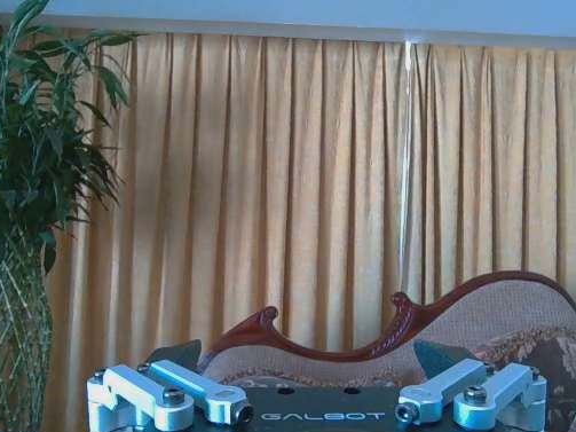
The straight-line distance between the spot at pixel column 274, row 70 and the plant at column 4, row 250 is 1.64 metres.
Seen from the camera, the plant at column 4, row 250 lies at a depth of 1.71 metres.
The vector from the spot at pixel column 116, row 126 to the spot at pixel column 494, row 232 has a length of 2.18 metres.
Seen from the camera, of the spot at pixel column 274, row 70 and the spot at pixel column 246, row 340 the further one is the spot at pixel column 274, row 70.
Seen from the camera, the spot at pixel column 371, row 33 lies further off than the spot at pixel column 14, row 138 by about 0.84 metres.
